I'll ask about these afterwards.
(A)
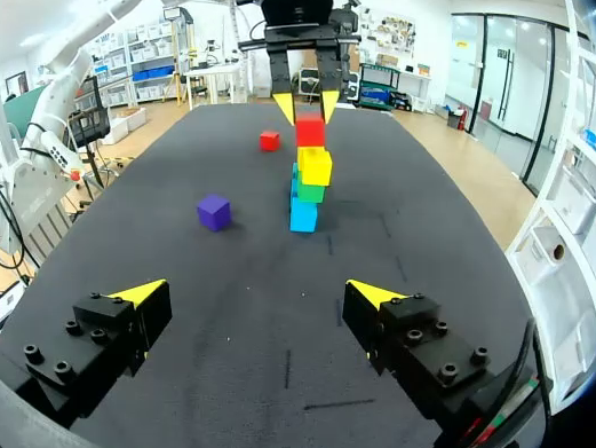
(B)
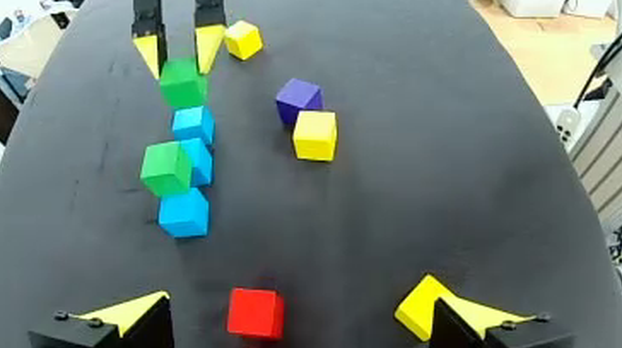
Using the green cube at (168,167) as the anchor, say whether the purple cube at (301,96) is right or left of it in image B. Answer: Right.
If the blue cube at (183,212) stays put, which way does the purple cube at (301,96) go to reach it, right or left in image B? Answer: Left.
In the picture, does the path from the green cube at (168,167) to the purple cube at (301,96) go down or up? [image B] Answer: Up.
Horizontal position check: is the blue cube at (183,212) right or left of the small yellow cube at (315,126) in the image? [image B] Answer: Left.
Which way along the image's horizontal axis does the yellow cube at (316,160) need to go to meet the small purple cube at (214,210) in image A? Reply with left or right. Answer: Left.
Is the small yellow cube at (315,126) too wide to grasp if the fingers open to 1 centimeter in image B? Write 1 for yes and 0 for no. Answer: 1
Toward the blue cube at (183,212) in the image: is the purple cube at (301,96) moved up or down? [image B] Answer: Down.
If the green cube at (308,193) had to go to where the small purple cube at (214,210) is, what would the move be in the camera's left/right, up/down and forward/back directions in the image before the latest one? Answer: 10.9 centimeters left; 2.0 centimeters down; 0.9 centimeters forward.
